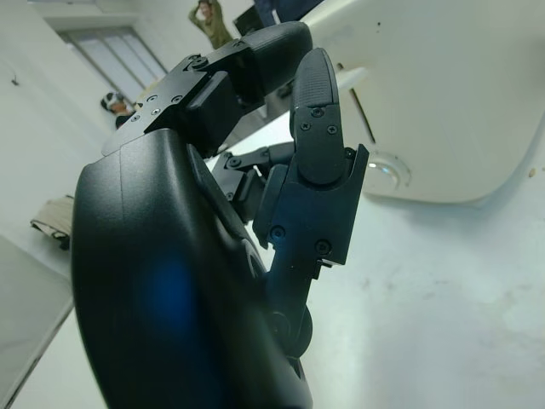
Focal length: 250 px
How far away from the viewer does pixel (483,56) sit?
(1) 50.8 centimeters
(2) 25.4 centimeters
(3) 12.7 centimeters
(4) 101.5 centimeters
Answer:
(3)
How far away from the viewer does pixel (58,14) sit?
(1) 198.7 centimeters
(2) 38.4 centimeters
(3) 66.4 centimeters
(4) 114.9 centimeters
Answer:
(1)
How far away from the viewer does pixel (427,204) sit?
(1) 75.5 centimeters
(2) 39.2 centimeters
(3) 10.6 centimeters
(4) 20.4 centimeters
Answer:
(4)
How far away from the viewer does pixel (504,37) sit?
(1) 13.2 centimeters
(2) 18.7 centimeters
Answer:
(1)
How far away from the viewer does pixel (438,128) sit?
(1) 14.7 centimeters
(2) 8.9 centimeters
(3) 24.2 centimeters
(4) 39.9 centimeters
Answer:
(1)
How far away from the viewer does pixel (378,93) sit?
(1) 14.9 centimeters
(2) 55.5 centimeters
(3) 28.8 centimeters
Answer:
(1)
